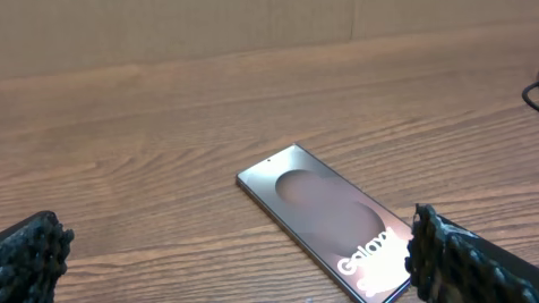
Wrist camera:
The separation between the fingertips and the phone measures 22.1 cm.
